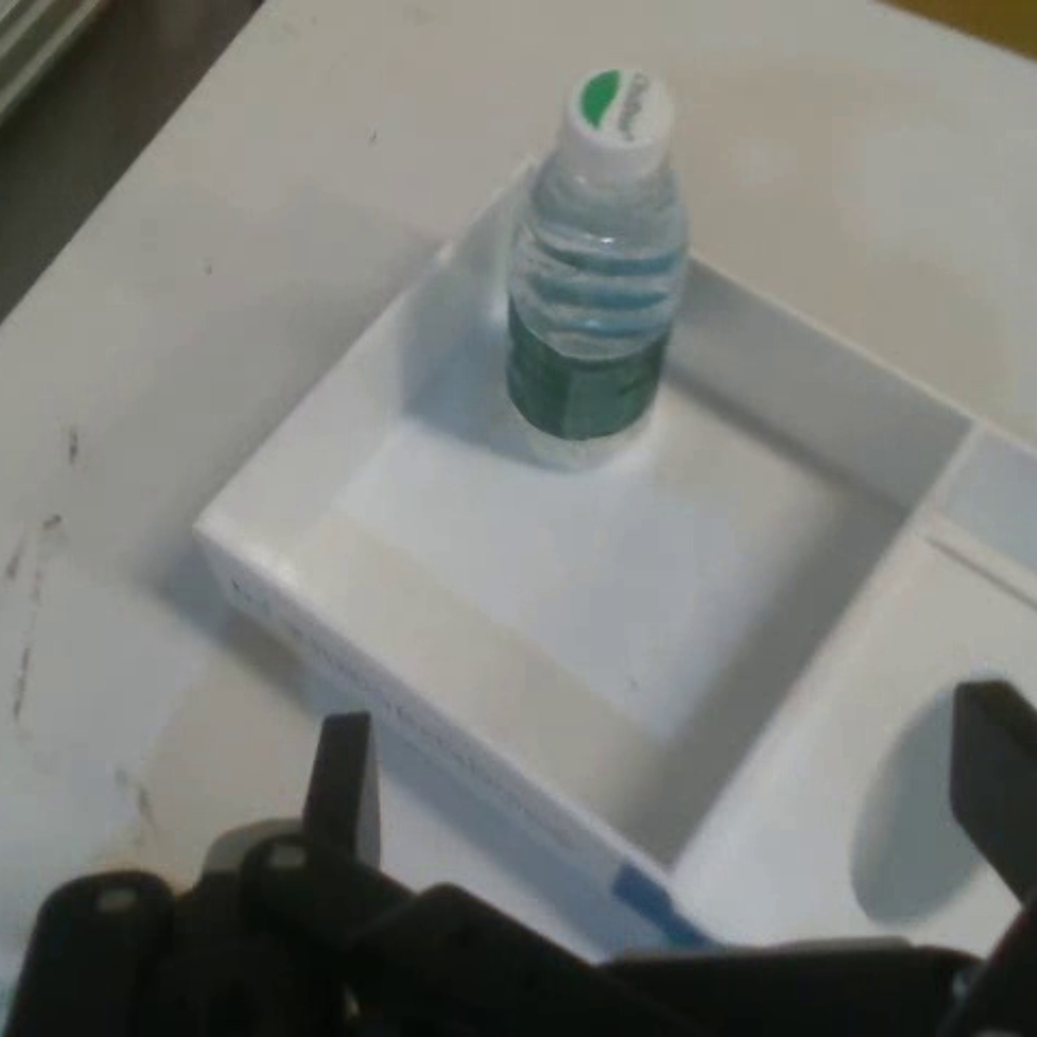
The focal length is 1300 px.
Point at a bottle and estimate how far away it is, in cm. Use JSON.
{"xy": [595, 268], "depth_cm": 42.4}
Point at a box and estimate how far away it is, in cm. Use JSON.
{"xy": [376, 567], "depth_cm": 51.9}
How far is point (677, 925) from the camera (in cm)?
41.2
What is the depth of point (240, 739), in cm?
49.6
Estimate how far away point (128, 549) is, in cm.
53.0
